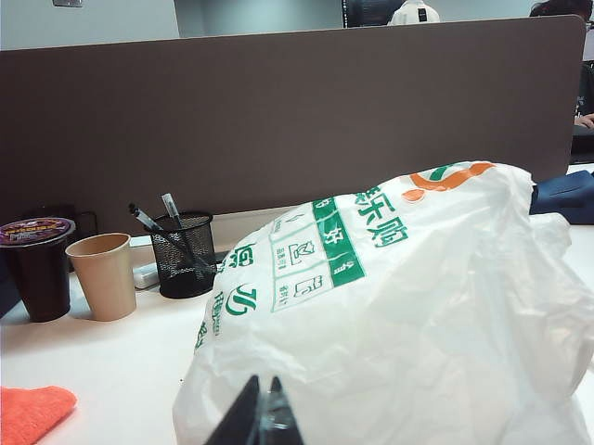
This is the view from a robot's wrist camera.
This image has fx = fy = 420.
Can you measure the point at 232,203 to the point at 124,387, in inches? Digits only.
16.3
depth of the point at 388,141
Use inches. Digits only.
30.8
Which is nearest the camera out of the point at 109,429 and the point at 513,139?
point at 109,429
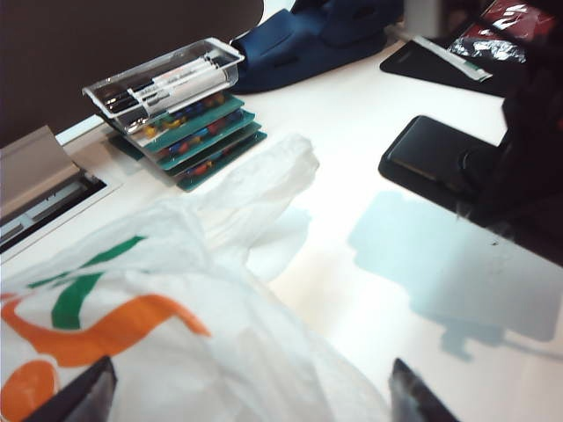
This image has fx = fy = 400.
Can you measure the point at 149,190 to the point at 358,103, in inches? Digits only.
11.1
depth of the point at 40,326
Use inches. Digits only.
4.6
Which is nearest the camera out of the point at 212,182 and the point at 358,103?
point at 212,182
